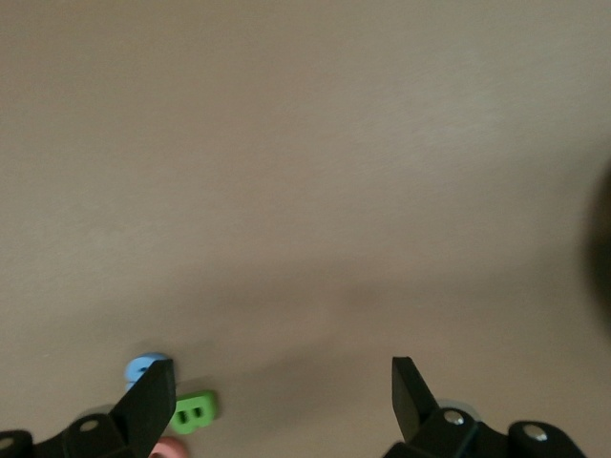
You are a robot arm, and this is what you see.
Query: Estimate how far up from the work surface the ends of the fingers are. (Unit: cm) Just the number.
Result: 9.2
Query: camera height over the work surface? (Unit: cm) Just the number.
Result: 25.1
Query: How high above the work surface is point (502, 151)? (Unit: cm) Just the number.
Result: 0.0
